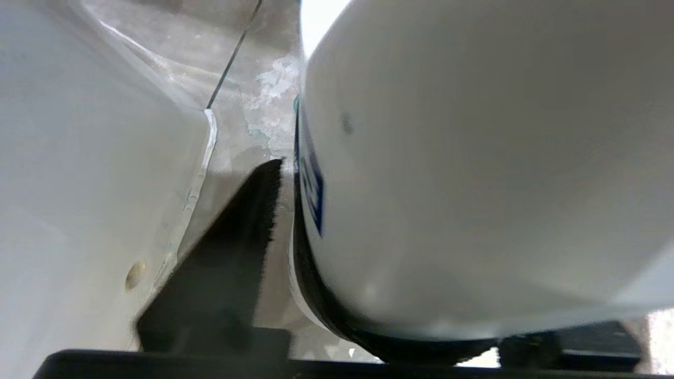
- distance from camera to the point at (165, 52): 12.7 inches.
- the point at (263, 55) distance from viewpoint: 13.5 inches.
- more distant of the point at (122, 75) / the point at (169, 187): The point at (169, 187).
- the point at (46, 322) distance from viewpoint: 6.5 inches.
